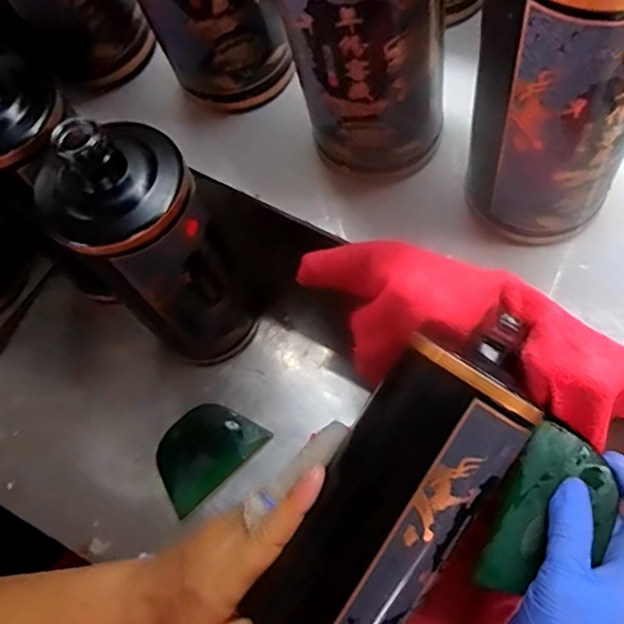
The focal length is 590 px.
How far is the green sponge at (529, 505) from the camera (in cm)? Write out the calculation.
Opposite edges: (565, 427), (507, 593)
True size ≈ 9.1 cm
Size in pixels = √((565 - 507)² + (593 - 427)²) = 176 px
Distance = focal length × true size / size in pixels = 590 × 9.1 / 176 = 30.5 cm
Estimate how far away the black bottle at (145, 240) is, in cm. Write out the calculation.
Opposite edges: (51, 136), (255, 320)
True size ≈ 17.5 cm
Size in pixels = √((255 - 51)² + (320 - 136)²) = 275 px
Distance = focal length × true size / size in pixels = 590 × 17.5 / 275 = 37.5 cm
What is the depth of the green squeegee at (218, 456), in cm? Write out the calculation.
Opposite edges: (177, 517), (270, 431)
True size ≈ 9.2 cm
Size in pixels = √((270 - 177)² + (517 - 431)²) = 127 px
Distance = focal length × true size / size in pixels = 590 × 9.2 / 127 = 42.7 cm
